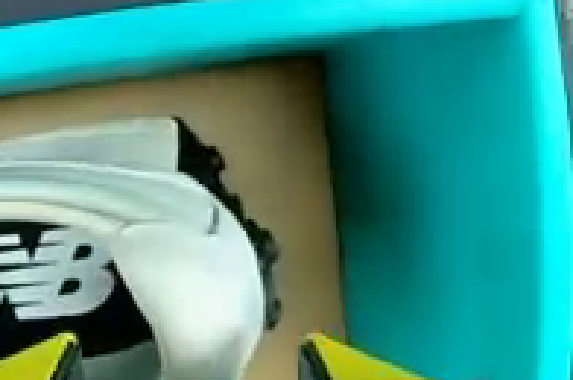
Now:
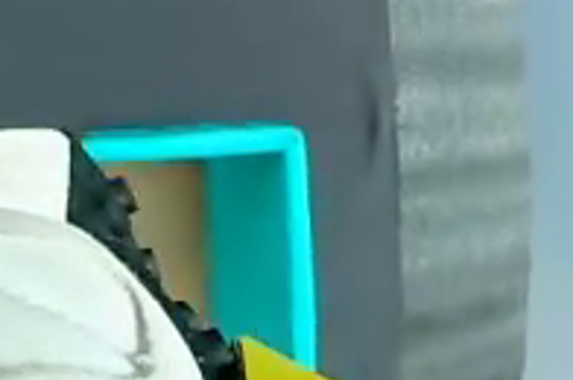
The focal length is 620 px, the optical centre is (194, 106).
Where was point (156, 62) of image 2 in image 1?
out of view
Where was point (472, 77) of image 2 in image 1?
out of view
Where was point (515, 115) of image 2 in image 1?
out of view
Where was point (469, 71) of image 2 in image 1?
out of view
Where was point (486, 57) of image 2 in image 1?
out of view
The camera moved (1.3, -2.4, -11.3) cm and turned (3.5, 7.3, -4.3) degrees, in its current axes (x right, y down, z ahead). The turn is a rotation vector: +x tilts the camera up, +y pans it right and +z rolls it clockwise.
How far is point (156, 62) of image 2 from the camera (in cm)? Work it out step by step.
In image 1: out of view, so can't triangulate
Depth by eye: about 36.0 cm
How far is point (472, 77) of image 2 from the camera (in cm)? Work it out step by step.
In image 1: out of view, so can't triangulate
Depth by eye: about 41.1 cm
